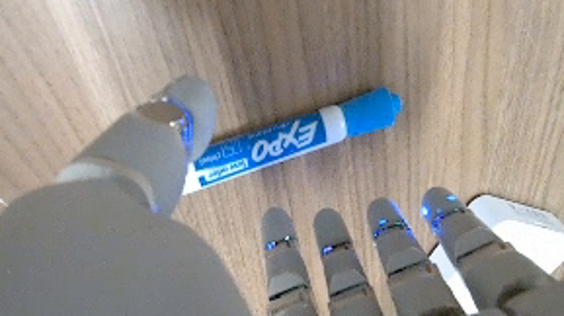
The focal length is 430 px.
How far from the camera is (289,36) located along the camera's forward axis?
0.657 feet

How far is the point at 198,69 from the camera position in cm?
19.5

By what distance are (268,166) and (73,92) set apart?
9.9 centimetres

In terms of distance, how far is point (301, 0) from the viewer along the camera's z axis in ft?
0.636

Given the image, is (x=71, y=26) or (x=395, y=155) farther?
(x=395, y=155)

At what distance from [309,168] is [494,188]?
0.405ft

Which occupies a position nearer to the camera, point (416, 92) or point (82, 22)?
point (82, 22)

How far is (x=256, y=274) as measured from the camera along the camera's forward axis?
0.259 meters

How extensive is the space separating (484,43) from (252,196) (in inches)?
5.25

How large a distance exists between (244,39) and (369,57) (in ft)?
0.198

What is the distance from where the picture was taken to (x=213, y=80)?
0.656ft

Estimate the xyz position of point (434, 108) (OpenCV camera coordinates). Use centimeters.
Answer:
(7.8, -2.2, 24.0)

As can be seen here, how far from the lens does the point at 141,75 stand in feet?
0.622

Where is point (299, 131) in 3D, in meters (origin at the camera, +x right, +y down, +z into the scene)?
(0.007, -0.010, 0.211)

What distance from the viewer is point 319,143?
213 millimetres

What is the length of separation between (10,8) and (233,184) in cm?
12.0

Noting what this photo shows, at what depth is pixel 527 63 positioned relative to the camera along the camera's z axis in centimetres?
24.1

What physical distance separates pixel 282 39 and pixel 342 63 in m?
0.032

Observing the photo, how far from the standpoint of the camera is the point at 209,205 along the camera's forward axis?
23.3 cm

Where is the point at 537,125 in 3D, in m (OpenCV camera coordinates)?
(0.143, -0.015, 0.263)
